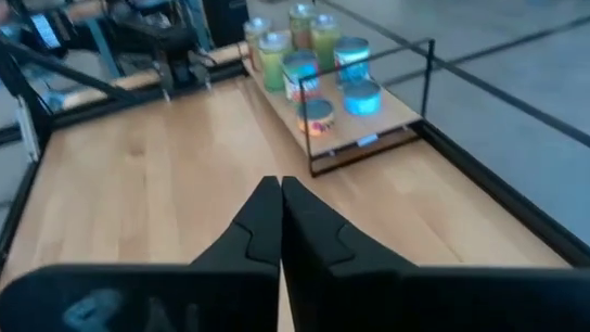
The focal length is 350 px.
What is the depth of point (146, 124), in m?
0.806
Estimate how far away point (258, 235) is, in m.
0.067
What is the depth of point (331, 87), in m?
0.687
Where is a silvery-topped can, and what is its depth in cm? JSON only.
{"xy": [257, 27], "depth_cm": 74.9}
